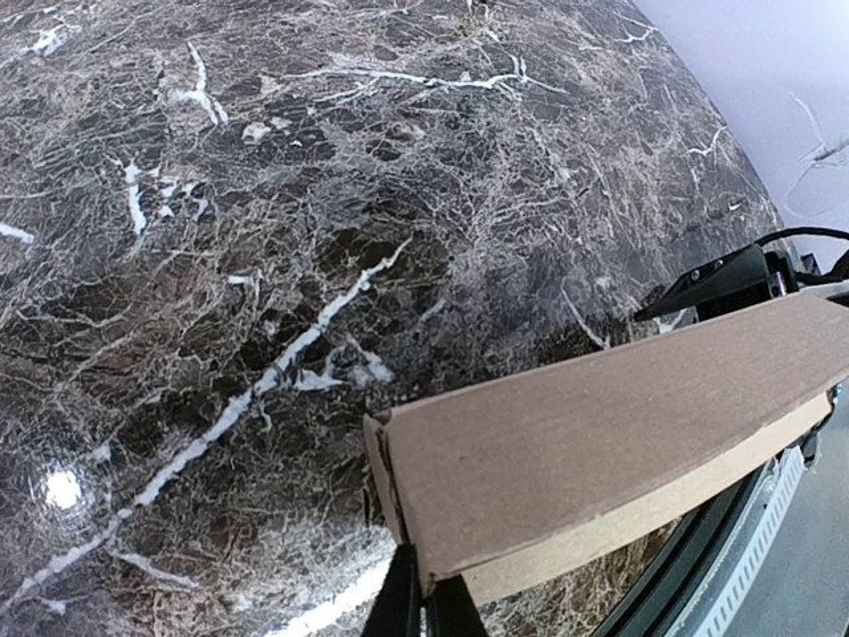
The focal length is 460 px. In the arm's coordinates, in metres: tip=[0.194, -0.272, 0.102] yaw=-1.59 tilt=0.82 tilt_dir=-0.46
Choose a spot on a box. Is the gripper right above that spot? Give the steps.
Box: pixel (514, 478)
Where the gripper would land: (328, 515)
Gap right in the image ≈ 0.019 m
Gap up in the image ≈ 0.018 m
Image right, in the arm's axes = (cos(yaw), sin(yaw)) = (cos(-1.59), sin(-1.59)) = (-0.019, -1.000)
Image up, in the arm's axes = (-sin(yaw), cos(yaw)) = (1.000, -0.019)
Move = gap right * image right + gap up * image up = 0.019 * (-0.019, -1.000) + 0.018 * (1.000, -0.019) = (0.018, -0.019) m
Target = tip + move = (0.194, -0.272) + (0.018, -0.019) = (0.212, -0.291) m
Length of the move = sqrt(0.018^2 + (-0.019)^2) = 0.026 m
Lined up (within 0.02 m)? 0.026 >= 0.02, so no
